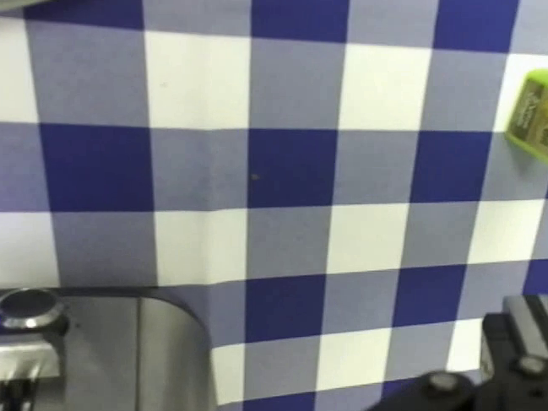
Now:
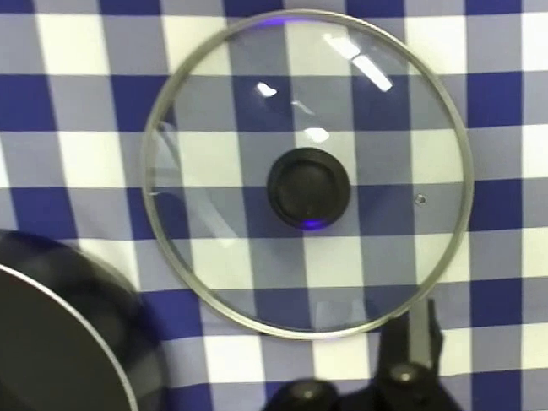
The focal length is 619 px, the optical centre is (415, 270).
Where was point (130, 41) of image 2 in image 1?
out of view
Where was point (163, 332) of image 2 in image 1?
out of view
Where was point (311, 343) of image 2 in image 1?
out of view
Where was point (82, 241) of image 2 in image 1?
out of view
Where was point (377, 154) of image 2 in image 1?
out of view
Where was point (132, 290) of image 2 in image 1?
out of view
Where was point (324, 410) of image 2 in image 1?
on the gripper
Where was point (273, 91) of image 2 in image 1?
out of view
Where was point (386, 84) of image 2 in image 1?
out of view
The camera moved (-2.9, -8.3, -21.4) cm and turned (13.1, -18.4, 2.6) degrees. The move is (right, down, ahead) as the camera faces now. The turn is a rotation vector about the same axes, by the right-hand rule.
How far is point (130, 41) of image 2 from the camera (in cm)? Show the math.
Same point in image 1: out of view, so can't triangulate
Depth ≈ 43.8 cm
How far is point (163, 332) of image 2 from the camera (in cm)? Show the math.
Same point in image 1: out of view, so can't triangulate
Depth ≈ 49.5 cm
